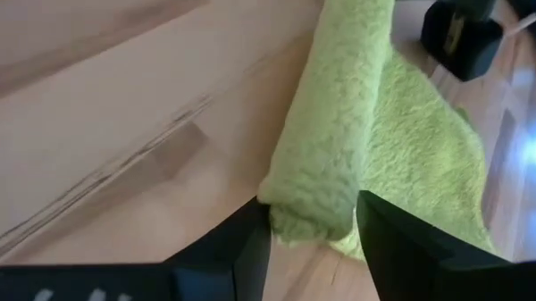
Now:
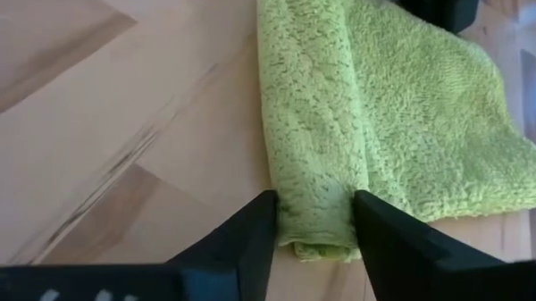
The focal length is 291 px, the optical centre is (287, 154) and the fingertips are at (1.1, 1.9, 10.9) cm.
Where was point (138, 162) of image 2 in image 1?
[194, 120]
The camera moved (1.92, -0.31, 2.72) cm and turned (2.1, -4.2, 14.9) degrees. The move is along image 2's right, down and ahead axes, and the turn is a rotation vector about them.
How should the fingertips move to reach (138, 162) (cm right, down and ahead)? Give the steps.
Match in image 1: (194, 120)
Lens distortion: small
Without the rotation = (194, 120) rotated by (-2.1, 4.2, -14.9) degrees = (213, 153)
Shift in x = 213 - 138 = 75 px
Pixels from centre = 213 - 287 = -74 px
Depth = (focal length × move right - pixels from centre × move ahead) / shift = (291 × 1.92 - (-74) × 2.72) / 75 = (558.72 - (-201.28)) / 75 = 760 / 75 = 10.1 cm
Right of the camera = (x - centre x) × depth / focal length = (138 - 287) × 10.1 / 291 = -5.2 cm
Down from the camera = (y - centre y) × depth / focal length = (162 - 154) × 10.1 / 291 = 0.3 cm
Offset = (right, down, depth) - fingertips = (-5.2, 0.3, 10.1) - (1.1, 1.9, 10.9) = (-6.3, -1.6, -0.8) cm
Between the fingers? no
